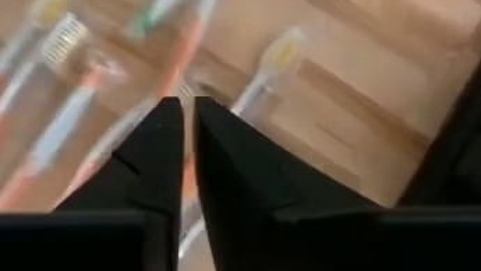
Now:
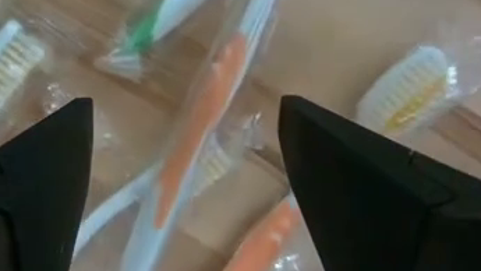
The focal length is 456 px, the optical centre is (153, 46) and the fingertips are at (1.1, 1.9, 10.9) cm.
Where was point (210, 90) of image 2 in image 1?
[180, 54]
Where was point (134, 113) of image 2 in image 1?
[137, 68]
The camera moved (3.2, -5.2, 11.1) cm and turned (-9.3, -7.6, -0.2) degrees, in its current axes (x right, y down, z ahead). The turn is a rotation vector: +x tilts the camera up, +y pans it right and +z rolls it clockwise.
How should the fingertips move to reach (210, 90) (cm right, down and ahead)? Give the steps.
Same point in image 1: (180, 54)
Lens distortion: small
With the camera's turn undone = (180, 54) rotated by (9.3, 7.6, 0.2) degrees = (242, -21)
Parallax in y = -21 - 90 = -111 px
Pixels from centre = -21 - 46 = -67 px
Depth = (focal length · move down - pixels from centre · move ahead) / parallax = (456 · (-5.2) - (-67) · 11.1) / (-111) = (-2371.2 - (-743.7)) / (-111) = -1627.5 / (-111) = 14.7 cm
Right of the camera = (x - centre x) · depth / focal length = (210 - 153) · 14.7 / 456 = 1.8 cm
Down from the camera = (y - centre y) · depth / focal length = (90 - 46) · 14.7 / 456 = 1.4 cm
From the fingertips = (right, down, depth) - fingertips = (1.8, 1.4, 14.7) - (1.1, 1.9, 10.9) = (0.7, -0.5, 3.8) cm
Would closing now pinch that exact spot? no
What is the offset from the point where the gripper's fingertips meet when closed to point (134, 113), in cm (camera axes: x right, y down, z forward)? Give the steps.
Same point in image 1: (137, 68)
Lens distortion: small
With the camera's turn undone = (137, 68) rotated by (9.3, 7.6, 0.2) degrees = (198, -6)
Parallax in y = -6 - 113 = -119 px
Pixels from centre = -6 - 46 = -52 px
Depth = (focal length · move down - pixels from centre · move ahead) / parallax = (456 · (-5.2) - (-52) · 11.1) / (-119) = (-2371.2 - (-577.2)) / (-119) = -1794 / (-119) = 15.1 cm
Right of the camera = (x - centre x) · depth / focal length = (134 - 153) · 15.1 / 456 = -0.6 cm
Down from the camera = (y - centre y) · depth / focal length = (113 - 46) · 15.1 / 456 = 2.2 cm
From the fingertips = (right, down, depth) - fingertips = (-0.6, 2.2, 15.1) - (1.1, 1.9, 10.9) = (-1.7, 0.3, 4.2) cm
Would closing now pinch that exact spot? no
